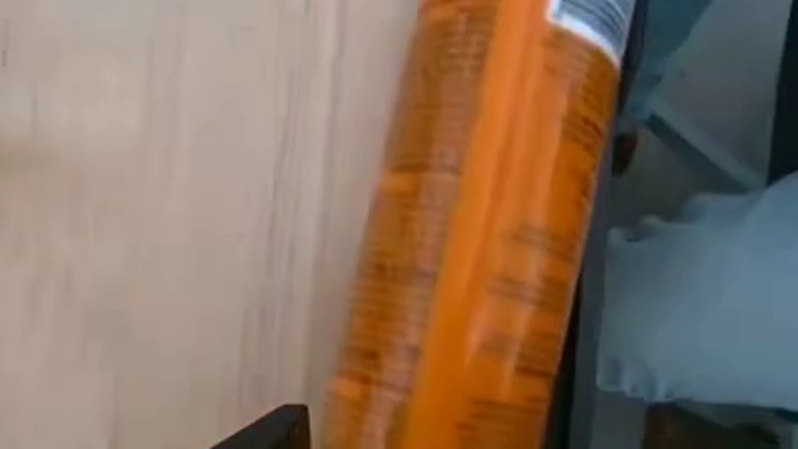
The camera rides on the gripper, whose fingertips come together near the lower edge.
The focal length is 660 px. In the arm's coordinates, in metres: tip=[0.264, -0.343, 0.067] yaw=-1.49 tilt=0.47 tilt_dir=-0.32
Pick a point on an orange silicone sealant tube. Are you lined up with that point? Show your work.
Orange silicone sealant tube: pixel (505, 112)
Where the gripper would land: (411, 414)
Gap right in the picture ≈ 0.007 m
Gap up in the picture ≈ 0.060 m
Picture right, in the arm's axes = (cos(yaw), sin(yaw)) = (cos(-1.49), sin(-1.49)) = (0.081, -0.997)
Picture up, in the arm's axes = (-sin(yaw), cos(yaw)) = (0.997, 0.081)
Move = gap right · picture right + gap up · picture up = 0.007 · (0.081, -0.997) + 0.060 · (0.997, 0.081) = (0.060, -0.002) m
Target = tip + move = (0.264, -0.343) + (0.060, -0.002) = (0.324, -0.345) m
Length of the move = √(0.060² + (-0.002)²) = 0.060 m
Lined up (within 0.02 m)? 0.060 ≥ 0.02, so no
